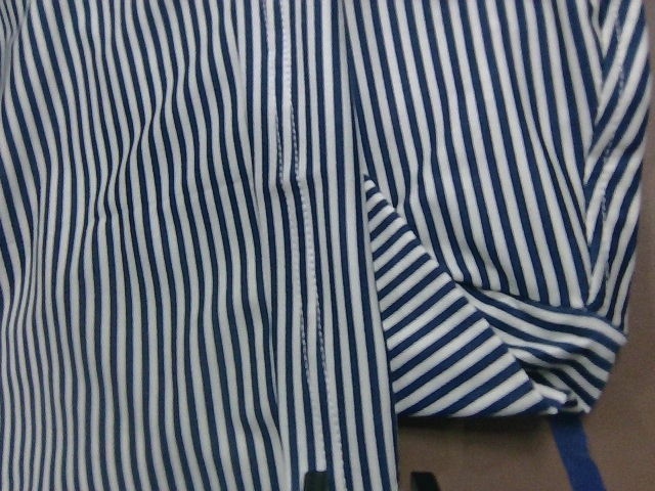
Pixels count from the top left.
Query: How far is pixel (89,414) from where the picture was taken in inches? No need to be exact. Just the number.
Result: 7
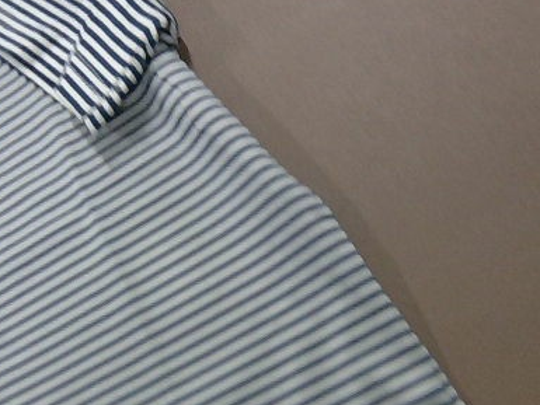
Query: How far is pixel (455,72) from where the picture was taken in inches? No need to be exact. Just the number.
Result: 11
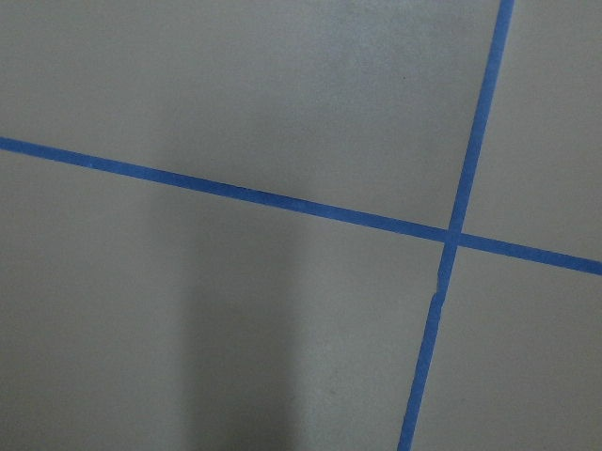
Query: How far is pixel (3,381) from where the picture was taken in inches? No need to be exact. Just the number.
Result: 14
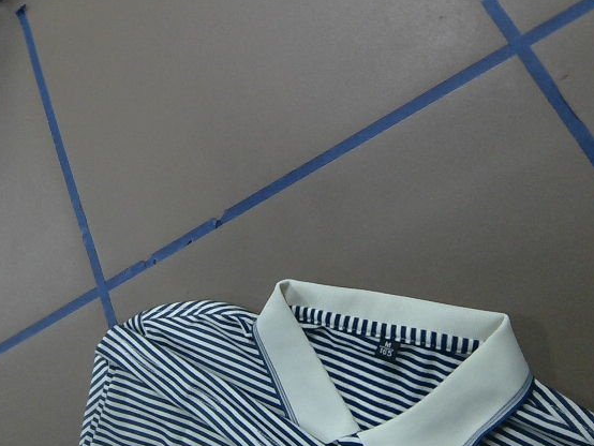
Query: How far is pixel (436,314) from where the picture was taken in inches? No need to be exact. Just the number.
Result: 13
